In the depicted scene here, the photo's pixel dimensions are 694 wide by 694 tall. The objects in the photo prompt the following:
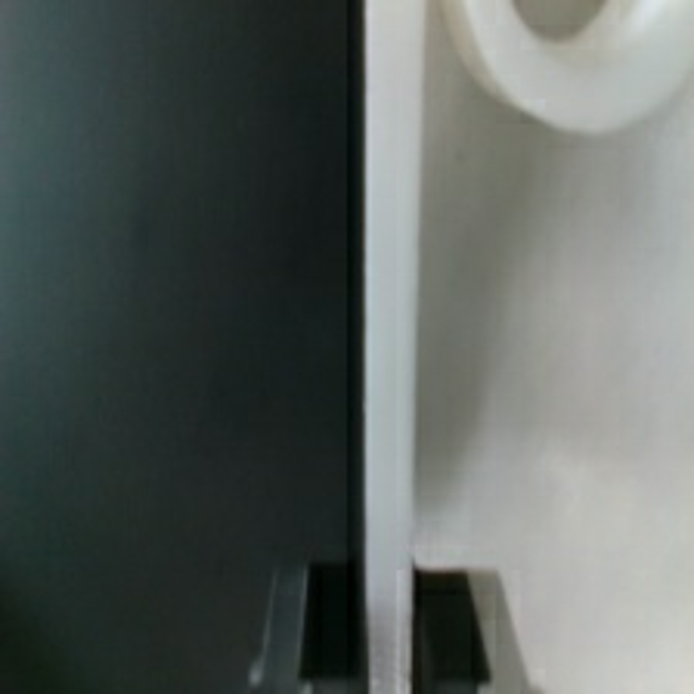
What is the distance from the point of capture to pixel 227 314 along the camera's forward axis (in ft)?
0.358

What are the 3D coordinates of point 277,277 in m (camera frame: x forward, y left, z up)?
(0.106, 0.016, 0.008)

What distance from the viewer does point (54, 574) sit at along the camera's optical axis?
128 mm

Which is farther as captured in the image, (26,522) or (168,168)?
(26,522)

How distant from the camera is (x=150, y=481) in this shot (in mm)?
119

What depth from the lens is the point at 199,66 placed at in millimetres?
100

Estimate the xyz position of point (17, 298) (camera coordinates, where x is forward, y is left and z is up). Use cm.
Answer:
(11.5, 7.9, 0.6)

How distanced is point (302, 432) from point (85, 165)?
58 mm

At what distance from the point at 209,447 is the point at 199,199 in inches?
1.29

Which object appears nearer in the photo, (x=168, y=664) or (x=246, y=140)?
(x=246, y=140)

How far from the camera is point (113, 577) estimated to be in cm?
12.6

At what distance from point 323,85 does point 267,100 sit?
0.038 ft

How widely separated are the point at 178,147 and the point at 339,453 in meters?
0.051

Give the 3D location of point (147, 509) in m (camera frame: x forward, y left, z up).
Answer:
(0.121, 0.050, -0.023)

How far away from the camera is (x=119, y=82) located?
103mm

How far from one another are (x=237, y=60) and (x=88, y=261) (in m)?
0.044

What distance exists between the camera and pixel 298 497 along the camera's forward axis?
4.51 inches

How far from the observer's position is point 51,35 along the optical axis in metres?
0.103

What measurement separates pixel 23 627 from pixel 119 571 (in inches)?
1.29

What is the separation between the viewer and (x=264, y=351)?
109mm

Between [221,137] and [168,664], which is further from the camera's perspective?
[168,664]
